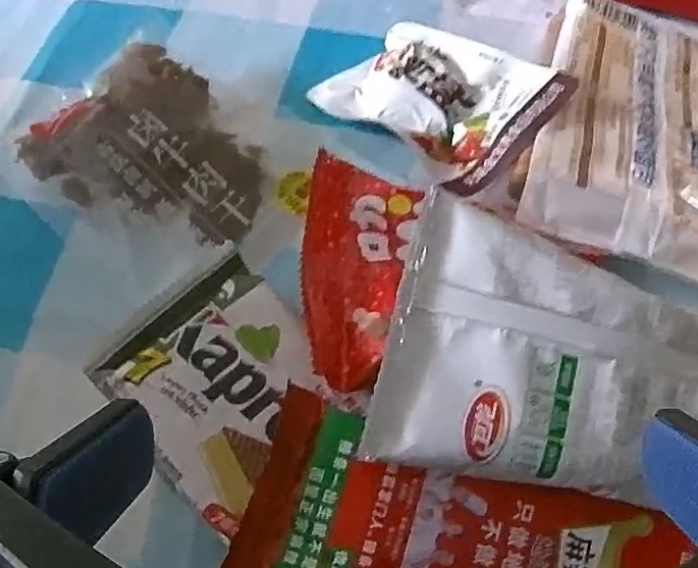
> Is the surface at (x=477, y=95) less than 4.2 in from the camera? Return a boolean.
false
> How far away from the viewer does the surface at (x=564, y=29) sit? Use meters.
0.260 m
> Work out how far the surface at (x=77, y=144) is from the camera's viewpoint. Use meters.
0.249 m
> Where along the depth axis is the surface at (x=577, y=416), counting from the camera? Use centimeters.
17.0 cm
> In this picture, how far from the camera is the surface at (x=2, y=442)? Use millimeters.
212 mm
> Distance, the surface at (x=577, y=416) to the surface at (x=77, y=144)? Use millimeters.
184 mm
